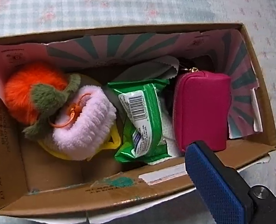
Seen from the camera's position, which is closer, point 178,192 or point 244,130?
point 178,192

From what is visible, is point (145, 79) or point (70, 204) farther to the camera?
point (145, 79)

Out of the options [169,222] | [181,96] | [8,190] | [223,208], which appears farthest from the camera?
[169,222]

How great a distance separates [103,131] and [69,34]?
10.9 cm

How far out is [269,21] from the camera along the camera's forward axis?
43.0 cm

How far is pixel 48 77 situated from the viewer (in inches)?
9.00

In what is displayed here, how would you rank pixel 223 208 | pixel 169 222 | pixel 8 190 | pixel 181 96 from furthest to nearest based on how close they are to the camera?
pixel 169 222, pixel 181 96, pixel 8 190, pixel 223 208

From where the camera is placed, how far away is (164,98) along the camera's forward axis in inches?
12.49

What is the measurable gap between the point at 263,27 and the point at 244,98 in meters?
0.220

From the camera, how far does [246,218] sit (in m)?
0.075

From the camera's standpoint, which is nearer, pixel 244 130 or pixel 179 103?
pixel 179 103

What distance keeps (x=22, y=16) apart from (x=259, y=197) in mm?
357

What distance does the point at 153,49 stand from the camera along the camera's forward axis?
28.6 centimetres

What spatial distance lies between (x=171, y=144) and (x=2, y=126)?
21.0 cm

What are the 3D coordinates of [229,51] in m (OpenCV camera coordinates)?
(0.133, -0.080, 0.316)

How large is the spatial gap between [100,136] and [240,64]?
205 mm

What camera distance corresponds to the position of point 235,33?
291mm

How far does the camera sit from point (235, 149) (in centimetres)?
29.0

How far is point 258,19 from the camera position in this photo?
1.383ft

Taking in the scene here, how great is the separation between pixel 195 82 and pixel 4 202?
0.241 metres

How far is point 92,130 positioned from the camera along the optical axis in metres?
0.241

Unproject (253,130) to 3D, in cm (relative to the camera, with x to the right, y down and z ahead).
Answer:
(15.6, 2.9, 29.3)

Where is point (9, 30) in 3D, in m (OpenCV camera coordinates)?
(-0.184, -0.117, 0.296)
